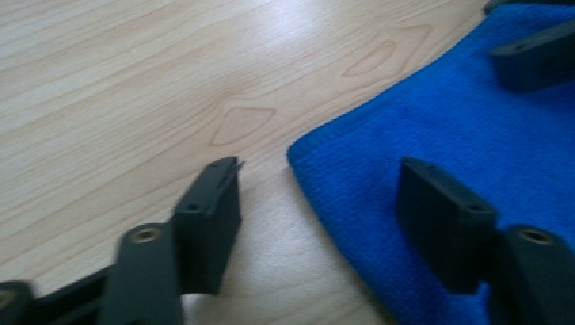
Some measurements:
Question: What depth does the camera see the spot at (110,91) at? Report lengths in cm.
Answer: 13.1 cm

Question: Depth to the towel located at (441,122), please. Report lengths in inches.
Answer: 4.3 in

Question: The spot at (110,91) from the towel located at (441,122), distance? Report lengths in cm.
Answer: 13.9 cm

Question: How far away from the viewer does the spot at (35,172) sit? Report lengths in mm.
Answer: 113 mm

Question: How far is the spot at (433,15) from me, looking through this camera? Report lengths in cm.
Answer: 15.9 cm

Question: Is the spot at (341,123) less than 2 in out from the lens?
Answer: no

